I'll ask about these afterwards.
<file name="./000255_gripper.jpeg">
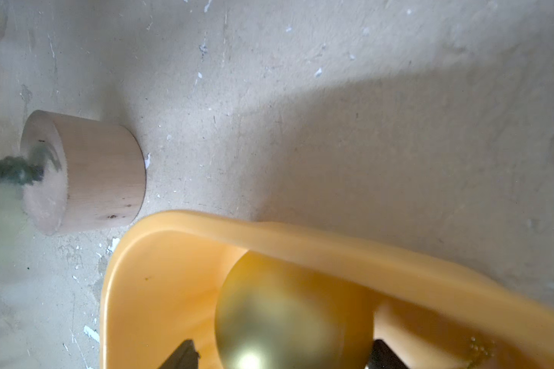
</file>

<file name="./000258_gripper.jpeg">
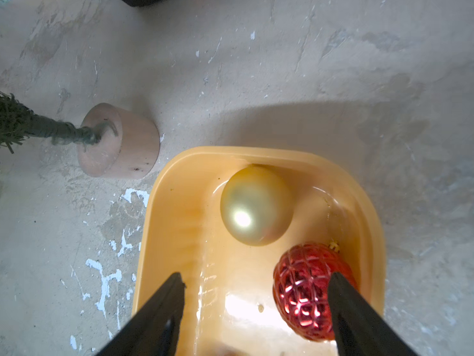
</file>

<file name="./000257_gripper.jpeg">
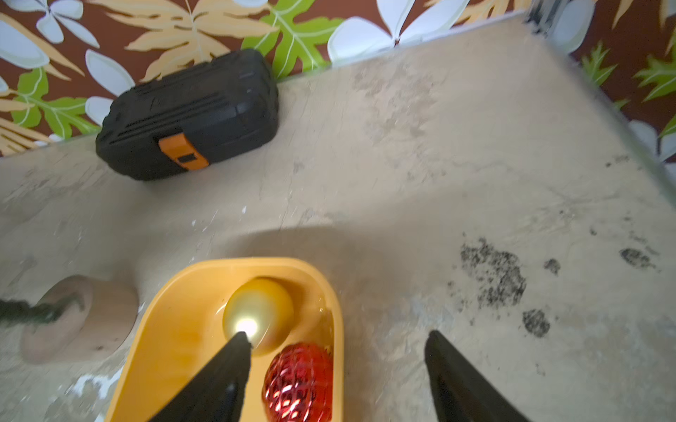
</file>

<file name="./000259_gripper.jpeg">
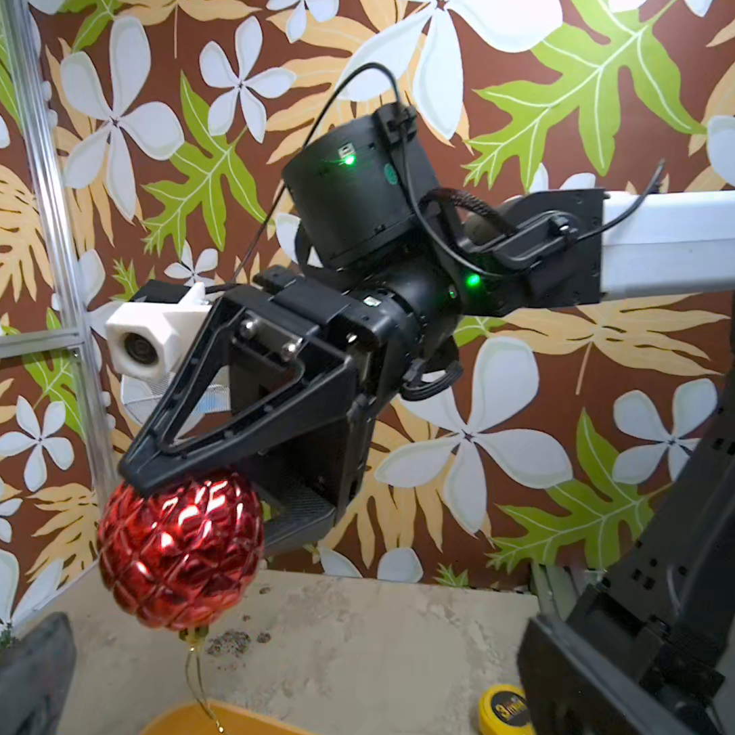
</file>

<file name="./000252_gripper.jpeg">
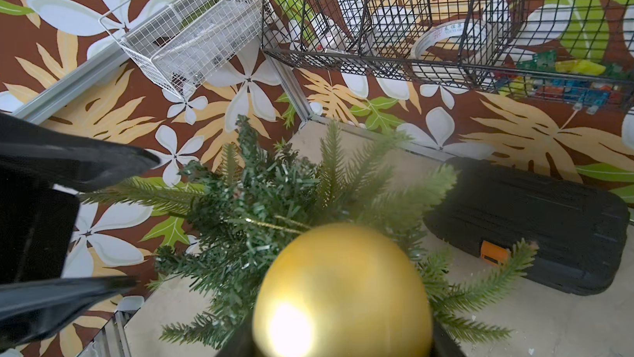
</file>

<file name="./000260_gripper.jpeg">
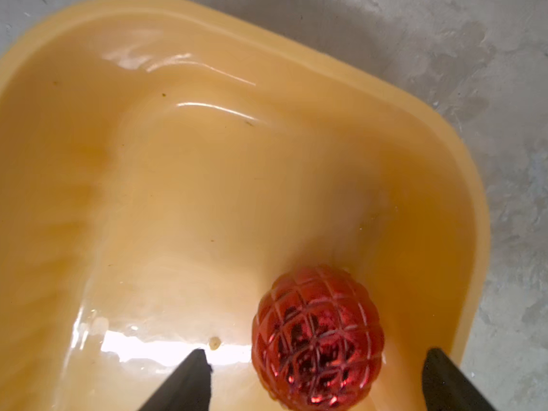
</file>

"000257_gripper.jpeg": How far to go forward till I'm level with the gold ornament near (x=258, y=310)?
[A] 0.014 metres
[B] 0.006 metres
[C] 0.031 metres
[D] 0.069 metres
D
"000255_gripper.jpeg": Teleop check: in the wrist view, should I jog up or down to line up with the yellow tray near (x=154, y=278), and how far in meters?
0.014 metres up
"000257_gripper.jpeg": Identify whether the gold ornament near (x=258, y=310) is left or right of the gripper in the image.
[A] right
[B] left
B
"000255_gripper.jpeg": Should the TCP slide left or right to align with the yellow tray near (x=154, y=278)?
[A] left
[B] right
A
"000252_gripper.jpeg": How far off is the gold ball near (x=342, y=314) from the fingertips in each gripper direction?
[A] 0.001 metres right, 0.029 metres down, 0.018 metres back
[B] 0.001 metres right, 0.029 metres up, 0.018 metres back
B
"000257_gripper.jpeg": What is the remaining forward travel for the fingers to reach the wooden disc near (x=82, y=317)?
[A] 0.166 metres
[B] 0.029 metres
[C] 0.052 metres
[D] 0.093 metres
D
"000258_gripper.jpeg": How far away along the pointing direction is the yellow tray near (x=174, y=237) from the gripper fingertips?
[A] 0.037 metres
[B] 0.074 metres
B
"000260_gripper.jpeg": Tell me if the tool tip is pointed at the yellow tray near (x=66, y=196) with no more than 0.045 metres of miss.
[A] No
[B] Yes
A
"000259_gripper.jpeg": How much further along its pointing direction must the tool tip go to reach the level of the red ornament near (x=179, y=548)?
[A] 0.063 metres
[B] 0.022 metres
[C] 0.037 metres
C
